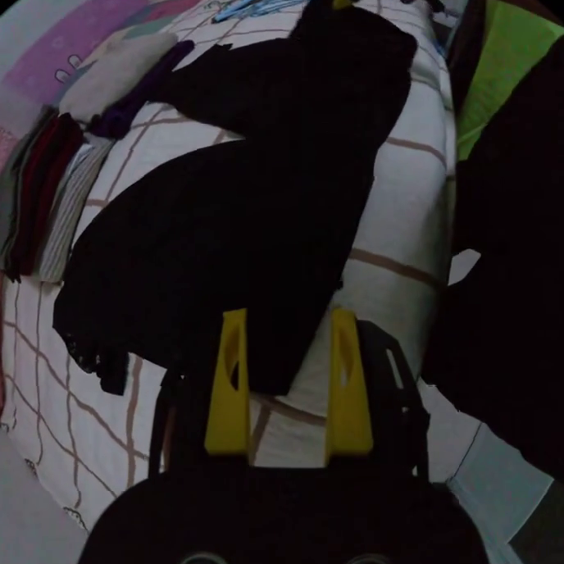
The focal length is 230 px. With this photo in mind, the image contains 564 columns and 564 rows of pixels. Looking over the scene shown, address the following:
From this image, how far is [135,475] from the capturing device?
246mm

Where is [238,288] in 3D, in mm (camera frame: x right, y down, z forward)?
(-47, 6, 248)

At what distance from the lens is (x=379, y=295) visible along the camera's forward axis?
0.797 feet

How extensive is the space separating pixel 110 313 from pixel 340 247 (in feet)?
1.035

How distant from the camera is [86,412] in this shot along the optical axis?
0.943ft

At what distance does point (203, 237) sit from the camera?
26.3 centimetres

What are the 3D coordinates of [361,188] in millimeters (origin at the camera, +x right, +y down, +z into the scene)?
(95, -115, 262)

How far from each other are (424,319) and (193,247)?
0.288m

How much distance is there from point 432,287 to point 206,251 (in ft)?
0.903

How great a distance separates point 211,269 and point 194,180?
130 millimetres

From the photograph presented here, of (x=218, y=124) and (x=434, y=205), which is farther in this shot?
(x=218, y=124)

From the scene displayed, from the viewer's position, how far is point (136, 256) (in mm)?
275

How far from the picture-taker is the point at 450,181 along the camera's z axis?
0.292 m

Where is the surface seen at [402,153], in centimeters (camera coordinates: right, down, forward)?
(16.5, -18.3, 27.1)

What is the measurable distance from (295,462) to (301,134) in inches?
16.42

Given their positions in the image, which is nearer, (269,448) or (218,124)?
(269,448)

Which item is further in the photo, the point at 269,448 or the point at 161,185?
the point at 161,185

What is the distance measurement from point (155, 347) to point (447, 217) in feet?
1.406

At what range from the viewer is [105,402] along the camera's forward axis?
28.2cm

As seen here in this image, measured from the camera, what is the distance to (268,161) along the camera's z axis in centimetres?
27.4

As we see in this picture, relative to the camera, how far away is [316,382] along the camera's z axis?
23.2 centimetres
